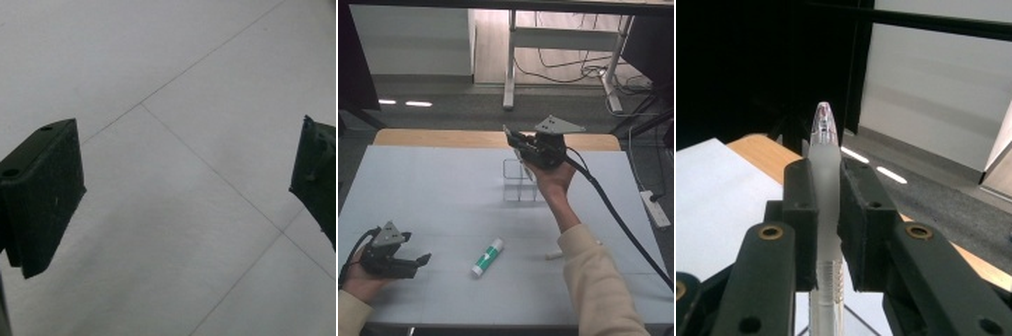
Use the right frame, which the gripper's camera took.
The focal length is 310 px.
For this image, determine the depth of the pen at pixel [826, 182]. The depth is 9.1 cm.
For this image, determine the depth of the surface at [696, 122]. The depth is 96.6 cm.
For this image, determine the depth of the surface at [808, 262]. The depth is 7.6 cm.
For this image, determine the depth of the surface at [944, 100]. The depth is 154.9 cm.
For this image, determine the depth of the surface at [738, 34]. The depth is 98.9 cm.
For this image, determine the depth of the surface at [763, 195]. The depth is 41.8 cm.
